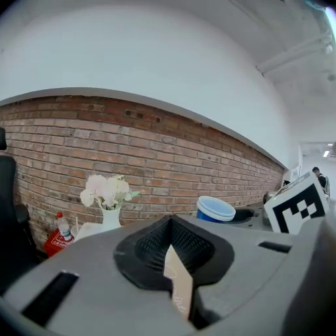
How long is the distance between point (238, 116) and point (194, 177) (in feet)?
2.027

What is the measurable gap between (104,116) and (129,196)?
1.779 ft

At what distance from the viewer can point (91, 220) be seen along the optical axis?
0.526 metres

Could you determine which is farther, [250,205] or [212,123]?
[250,205]

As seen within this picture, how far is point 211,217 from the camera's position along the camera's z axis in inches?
5.67

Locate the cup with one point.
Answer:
[216, 208]

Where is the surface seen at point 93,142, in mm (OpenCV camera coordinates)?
(-446, -151, 504)

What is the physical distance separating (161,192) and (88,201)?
0.483 meters

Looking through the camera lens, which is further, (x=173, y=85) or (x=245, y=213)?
(x=173, y=85)

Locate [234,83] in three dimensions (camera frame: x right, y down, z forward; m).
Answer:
(0.589, -0.755, 0.624)

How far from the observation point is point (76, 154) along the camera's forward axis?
47.5 cm

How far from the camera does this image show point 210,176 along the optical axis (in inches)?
30.58

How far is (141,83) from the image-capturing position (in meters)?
0.421

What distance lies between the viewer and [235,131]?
2.139 ft

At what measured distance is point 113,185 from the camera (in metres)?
0.245

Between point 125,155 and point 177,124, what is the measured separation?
1.317ft

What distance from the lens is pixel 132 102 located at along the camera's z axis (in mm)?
547

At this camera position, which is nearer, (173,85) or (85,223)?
(85,223)
